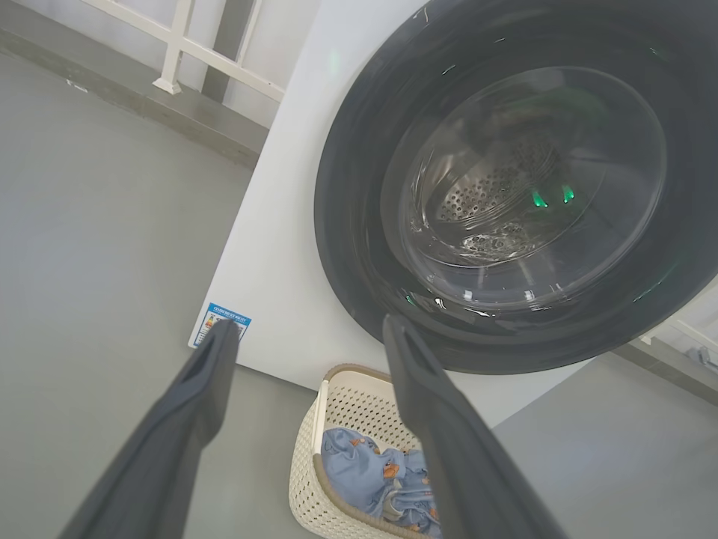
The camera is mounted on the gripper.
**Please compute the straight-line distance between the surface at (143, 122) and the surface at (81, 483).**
Roughly 0.954 meters in a straight line.

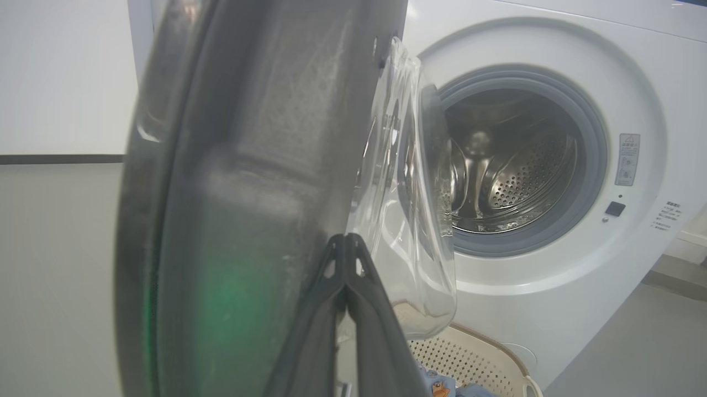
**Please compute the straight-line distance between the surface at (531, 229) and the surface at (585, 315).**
Roughly 0.182 meters in a straight line.

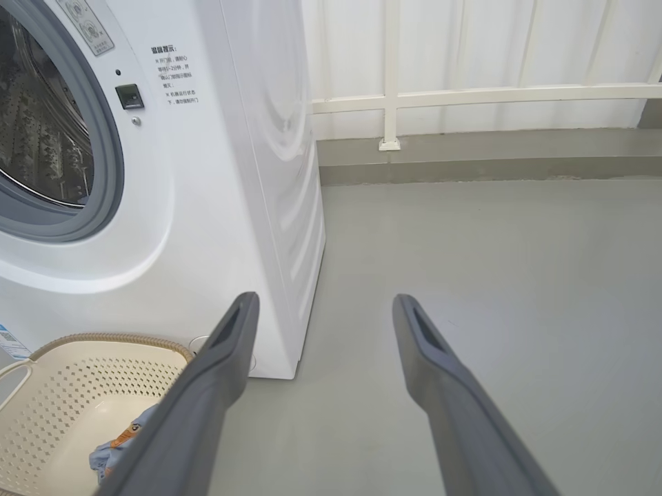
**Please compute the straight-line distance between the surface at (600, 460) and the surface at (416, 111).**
Roughly 1.036 meters in a straight line.

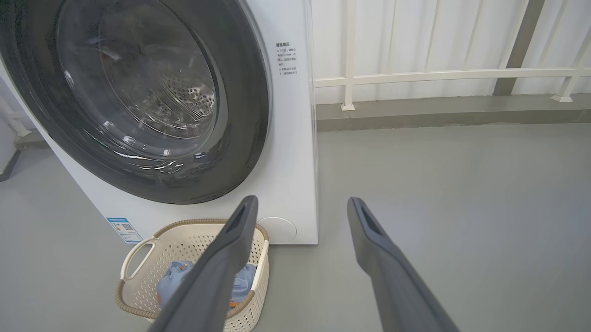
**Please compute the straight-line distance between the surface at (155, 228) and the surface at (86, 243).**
Roughly 0.312 meters in a straight line.

